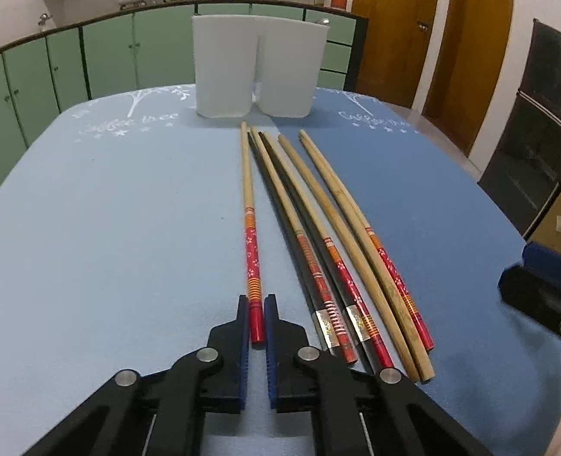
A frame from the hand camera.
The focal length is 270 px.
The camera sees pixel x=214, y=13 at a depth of 1.32 m.
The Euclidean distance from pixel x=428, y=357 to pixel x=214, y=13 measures 2.01 m.
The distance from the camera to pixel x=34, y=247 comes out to 0.13 m.
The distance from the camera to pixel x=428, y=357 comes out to 0.12 m.
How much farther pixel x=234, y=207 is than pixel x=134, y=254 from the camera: 0.04 m.
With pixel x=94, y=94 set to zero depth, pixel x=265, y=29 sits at -1.34 m.
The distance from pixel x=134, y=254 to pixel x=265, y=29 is 0.25 m.
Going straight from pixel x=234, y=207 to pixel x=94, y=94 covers 2.30 m.
